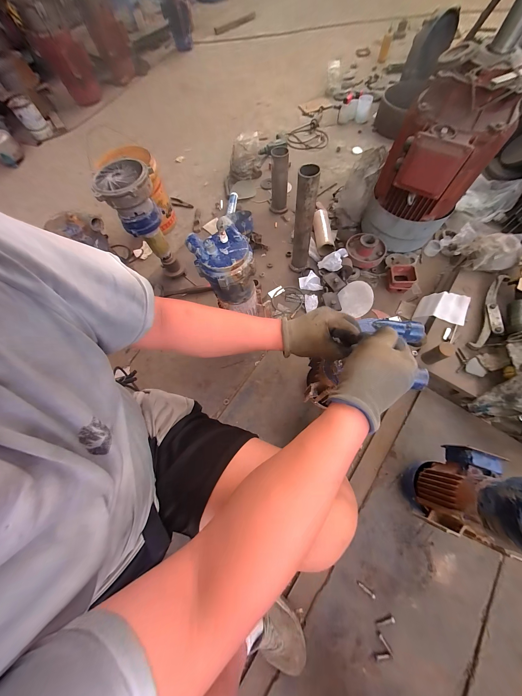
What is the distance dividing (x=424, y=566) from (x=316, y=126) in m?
2.44

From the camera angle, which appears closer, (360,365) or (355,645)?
(360,365)

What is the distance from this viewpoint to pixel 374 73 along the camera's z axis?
1.75m

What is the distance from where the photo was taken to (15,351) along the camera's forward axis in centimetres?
18.3

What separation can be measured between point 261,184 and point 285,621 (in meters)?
2.04

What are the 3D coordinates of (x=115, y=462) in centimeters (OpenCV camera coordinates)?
(-19.0, 15.0, 29.0)

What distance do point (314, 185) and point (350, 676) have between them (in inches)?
59.96

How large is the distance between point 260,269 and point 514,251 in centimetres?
107.7

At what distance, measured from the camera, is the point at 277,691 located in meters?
0.67

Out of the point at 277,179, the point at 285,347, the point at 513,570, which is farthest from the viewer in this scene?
the point at 277,179

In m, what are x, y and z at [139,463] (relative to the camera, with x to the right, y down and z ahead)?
(-0.193, 0.183, 0.352)

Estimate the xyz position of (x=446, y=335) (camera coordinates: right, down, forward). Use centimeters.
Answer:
(73.6, -4.8, 88.1)

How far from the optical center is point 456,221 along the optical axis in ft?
3.92

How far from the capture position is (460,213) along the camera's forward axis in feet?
4.02

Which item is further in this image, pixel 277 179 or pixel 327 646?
pixel 277 179

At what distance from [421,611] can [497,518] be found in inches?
18.29

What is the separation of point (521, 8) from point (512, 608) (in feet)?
5.51

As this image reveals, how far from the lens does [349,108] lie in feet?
5.01

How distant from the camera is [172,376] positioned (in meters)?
0.98

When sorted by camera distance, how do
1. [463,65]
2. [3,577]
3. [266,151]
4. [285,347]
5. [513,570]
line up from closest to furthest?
[3,577] → [285,347] → [463,65] → [513,570] → [266,151]

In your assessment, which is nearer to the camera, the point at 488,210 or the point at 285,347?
the point at 285,347

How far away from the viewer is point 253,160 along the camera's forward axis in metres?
1.42

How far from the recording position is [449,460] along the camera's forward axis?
2.128ft
